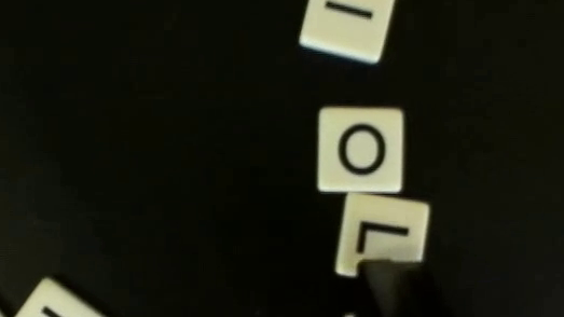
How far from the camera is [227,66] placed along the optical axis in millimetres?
177

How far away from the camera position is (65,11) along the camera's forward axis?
17.5cm

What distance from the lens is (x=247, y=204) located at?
175mm

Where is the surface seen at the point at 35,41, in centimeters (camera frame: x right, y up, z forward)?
(-5.4, 2.6, 17.4)

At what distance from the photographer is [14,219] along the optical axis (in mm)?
171

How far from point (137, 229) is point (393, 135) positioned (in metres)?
0.06

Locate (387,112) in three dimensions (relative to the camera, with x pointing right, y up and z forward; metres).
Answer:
(0.023, 0.010, 0.177)

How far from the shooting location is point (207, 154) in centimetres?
17.5

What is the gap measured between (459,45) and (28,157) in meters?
0.10

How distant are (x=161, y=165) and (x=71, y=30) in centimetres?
3.5

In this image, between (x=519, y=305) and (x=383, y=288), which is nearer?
(x=383, y=288)

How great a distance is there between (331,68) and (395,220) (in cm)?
3.7

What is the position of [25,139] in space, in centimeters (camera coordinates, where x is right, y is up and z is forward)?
(-5.6, 0.4, 17.3)

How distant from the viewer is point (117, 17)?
0.577 ft

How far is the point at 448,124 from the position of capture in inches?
7.04

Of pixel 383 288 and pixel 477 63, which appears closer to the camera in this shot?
pixel 383 288

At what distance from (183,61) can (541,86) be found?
80 millimetres

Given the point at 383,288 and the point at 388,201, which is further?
the point at 388,201

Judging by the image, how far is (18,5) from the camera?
0.573 feet

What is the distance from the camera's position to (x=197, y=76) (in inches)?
6.94
